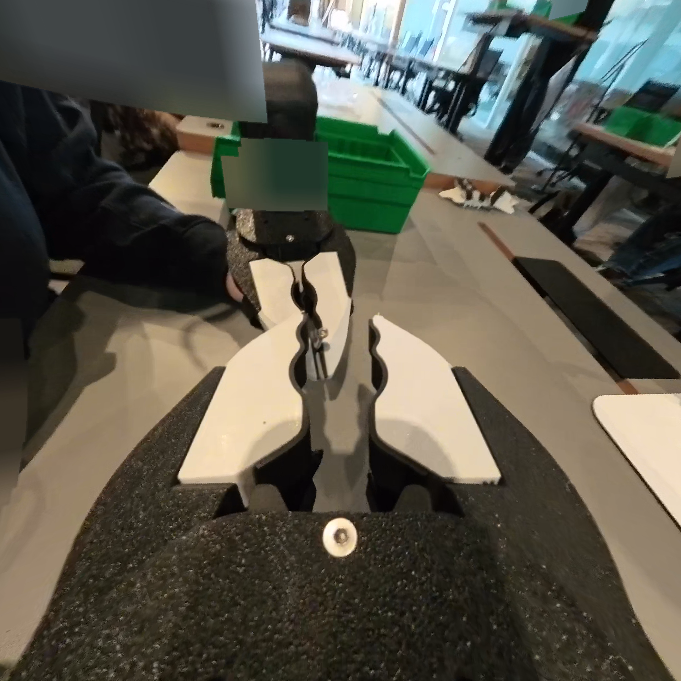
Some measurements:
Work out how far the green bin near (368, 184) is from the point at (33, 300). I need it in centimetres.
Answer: 37.6
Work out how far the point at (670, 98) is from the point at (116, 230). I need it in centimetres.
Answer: 498.3
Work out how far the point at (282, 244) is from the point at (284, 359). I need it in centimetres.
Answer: 13.4
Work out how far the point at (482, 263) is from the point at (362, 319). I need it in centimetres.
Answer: 26.7
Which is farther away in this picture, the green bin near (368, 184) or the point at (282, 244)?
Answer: green bin near (368, 184)
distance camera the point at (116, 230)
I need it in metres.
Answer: 0.273
